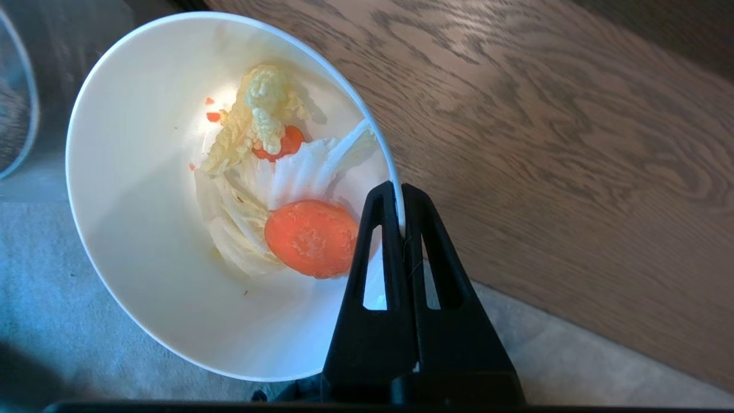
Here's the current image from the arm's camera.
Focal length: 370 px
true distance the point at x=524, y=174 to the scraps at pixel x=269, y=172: 49.0 cm
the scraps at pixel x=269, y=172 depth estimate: 15.7 cm
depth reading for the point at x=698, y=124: 51.0 cm
